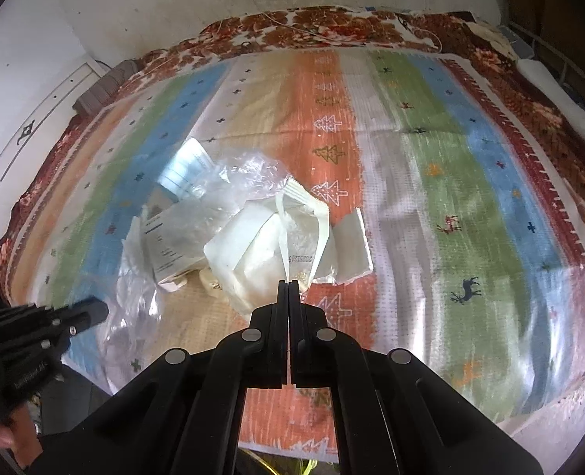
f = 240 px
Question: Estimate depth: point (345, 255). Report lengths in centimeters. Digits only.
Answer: 21.2

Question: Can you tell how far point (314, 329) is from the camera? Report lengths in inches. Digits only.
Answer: 3.3

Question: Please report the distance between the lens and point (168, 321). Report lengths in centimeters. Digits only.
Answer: 22.1

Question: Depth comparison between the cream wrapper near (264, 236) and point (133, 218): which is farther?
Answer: point (133, 218)

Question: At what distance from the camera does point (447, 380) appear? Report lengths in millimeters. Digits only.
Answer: 160

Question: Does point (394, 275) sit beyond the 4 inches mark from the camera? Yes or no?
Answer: Yes.

